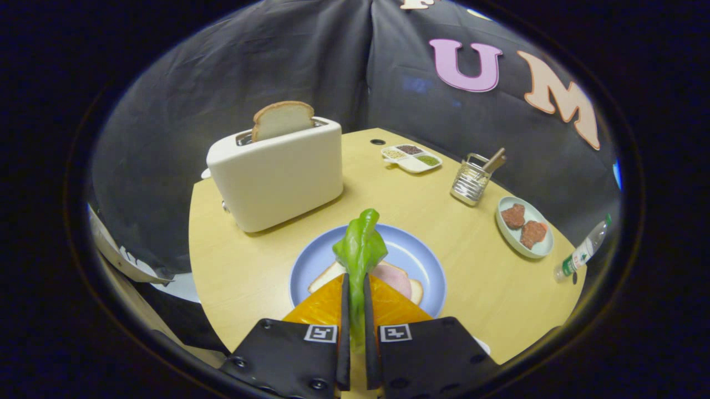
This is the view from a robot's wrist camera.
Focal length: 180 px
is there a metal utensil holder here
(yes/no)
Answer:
yes
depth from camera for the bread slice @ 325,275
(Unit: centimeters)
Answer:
roughly 21.1 centimeters
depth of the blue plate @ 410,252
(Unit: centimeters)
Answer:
roughly 25.7 centimeters
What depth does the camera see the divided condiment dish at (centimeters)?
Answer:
roughly 51.3 centimeters
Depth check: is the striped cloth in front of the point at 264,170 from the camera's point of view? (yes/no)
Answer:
no striped cloth visible
